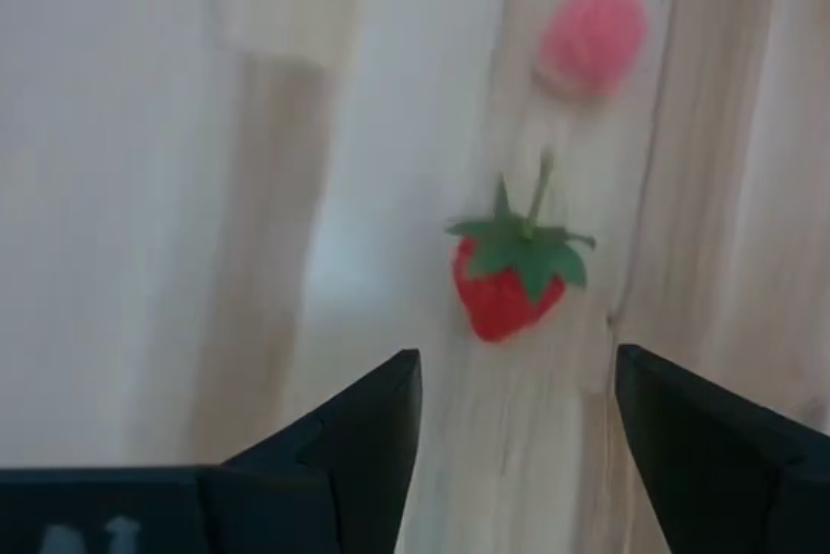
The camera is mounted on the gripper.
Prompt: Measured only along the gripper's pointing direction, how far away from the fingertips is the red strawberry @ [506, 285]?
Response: 0.038 m

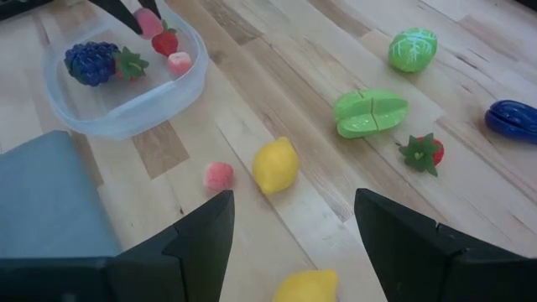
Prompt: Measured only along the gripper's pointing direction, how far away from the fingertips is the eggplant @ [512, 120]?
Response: 0.164 m

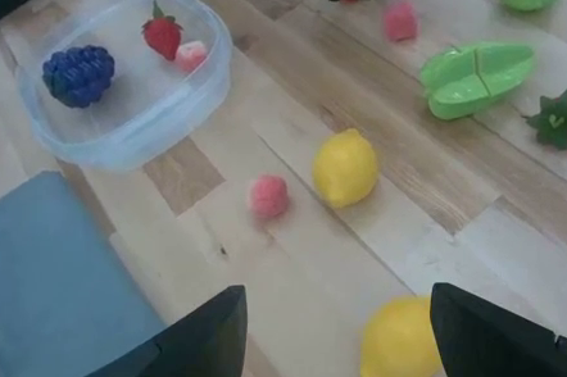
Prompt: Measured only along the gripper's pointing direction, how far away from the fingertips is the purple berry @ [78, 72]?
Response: 0.280 m

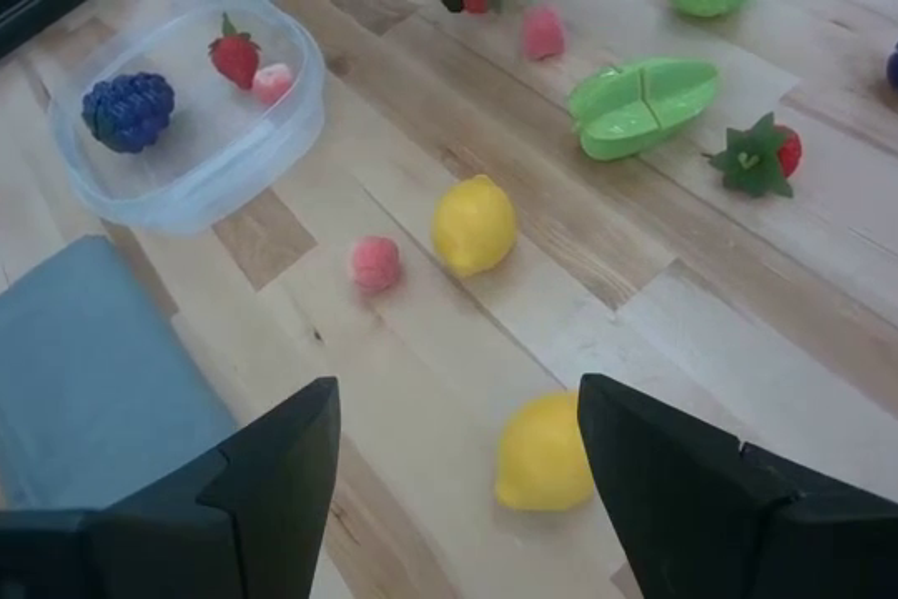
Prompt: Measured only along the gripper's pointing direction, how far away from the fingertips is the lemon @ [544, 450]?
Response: 0.081 m

